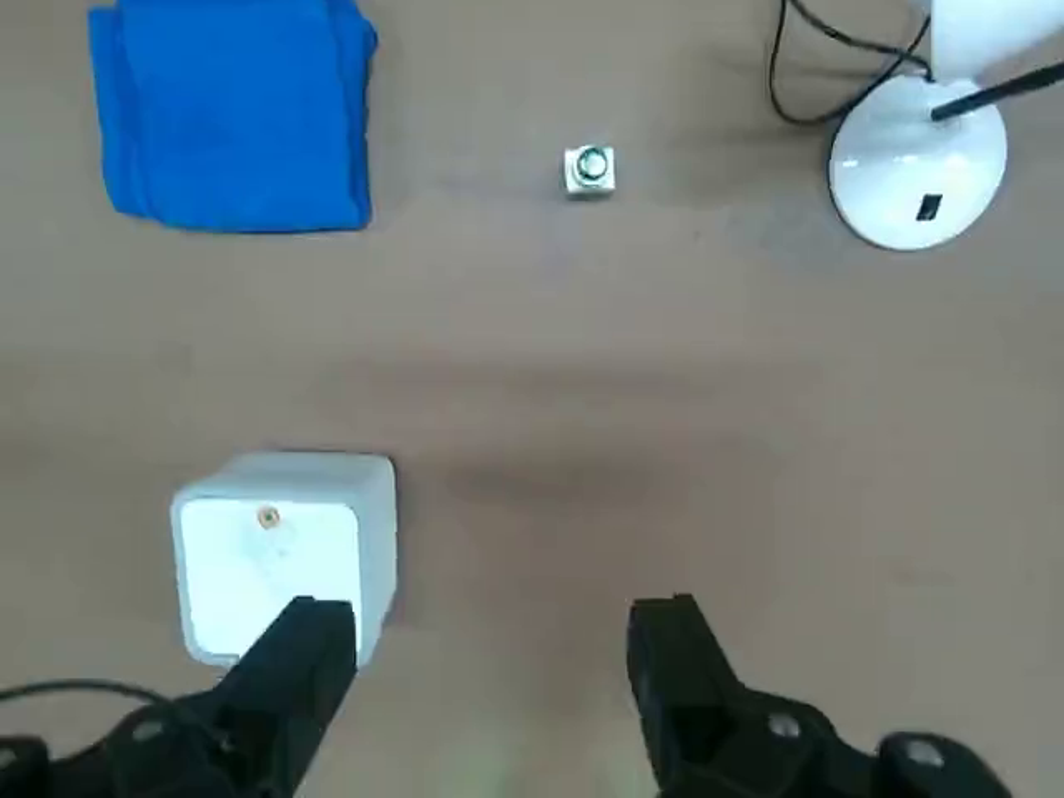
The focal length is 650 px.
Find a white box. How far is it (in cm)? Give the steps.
Position in the image: (286, 551)
Endpoints: (175, 559), (396, 559)
Size in pixels = 396 - 175 = 221 px
Actual size ≈ 17.4 cm
Distance from the camera = focal length × actual size / size in pixels = 650 × 17.4 / 221 = 51.2 cm
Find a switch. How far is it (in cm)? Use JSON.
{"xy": [926, 208], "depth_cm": 52.1}
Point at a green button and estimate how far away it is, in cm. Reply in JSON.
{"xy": [589, 168], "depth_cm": 46.3}
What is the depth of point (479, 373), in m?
0.570
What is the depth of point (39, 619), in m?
0.628
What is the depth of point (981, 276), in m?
0.548
